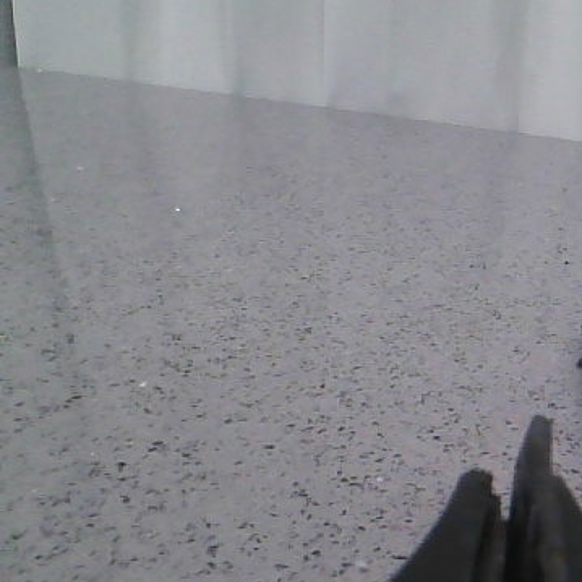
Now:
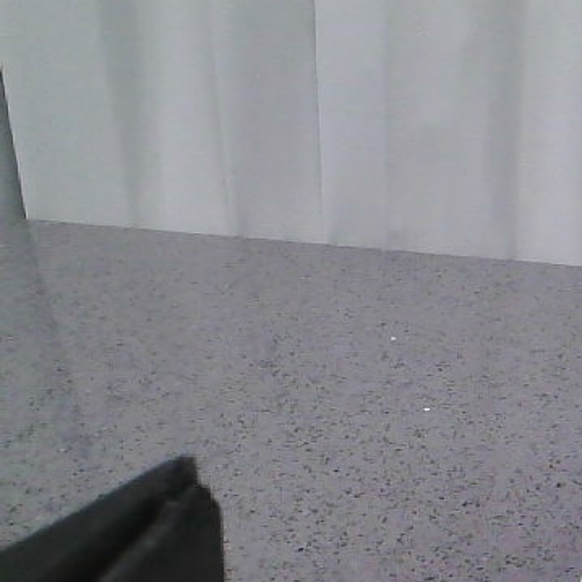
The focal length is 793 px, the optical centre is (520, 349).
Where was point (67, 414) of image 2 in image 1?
[57, 181]
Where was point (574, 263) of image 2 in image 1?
[576, 139]
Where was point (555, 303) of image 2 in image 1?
[558, 161]
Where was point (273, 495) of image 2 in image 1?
[273, 245]
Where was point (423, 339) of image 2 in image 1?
[426, 169]
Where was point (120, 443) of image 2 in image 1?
[113, 202]
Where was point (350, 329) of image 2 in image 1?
[351, 157]
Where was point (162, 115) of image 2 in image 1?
out of view
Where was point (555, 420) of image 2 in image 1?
[561, 225]
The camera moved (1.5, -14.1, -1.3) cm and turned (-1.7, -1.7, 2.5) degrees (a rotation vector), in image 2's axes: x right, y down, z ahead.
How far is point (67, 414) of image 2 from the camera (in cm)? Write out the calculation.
Same point in image 1: (57, 181)
Lens distortion: small
Without the rotation = (57, 181) rotated by (1.7, 1.7, -2.5) degrees = (78, 179)
Shift in y = 179 - 414 = -235 px
Pixels from centre = 179 - 349 = -170 px
Depth = (focal length * move down - pixels from centre * move ahead) / shift = (793 * (-14.1) - (-170) * (-1.3)) / (-235) = (-11181.3 - 221) / (-235) = -11402.3 / (-235) = 48.5 cm
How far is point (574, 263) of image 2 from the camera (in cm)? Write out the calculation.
Same point in image 1: (576, 139)
Lens distortion: small
Without the rotation = (576, 139) rotated by (1.7, 1.7, -2.5) degrees = (590, 110)
Shift in y = 110 - 263 = -153 px
Pixels from centre = 110 - 349 = -239 px
Depth = (focal length * move down - pixels from centre * move ahead) / shift = (793 * (-14.1) - (-239) * (-1.3)) / (-153) = (-11181.3 - 310.7) / (-153) = -11492 / (-153) = 75.1 cm
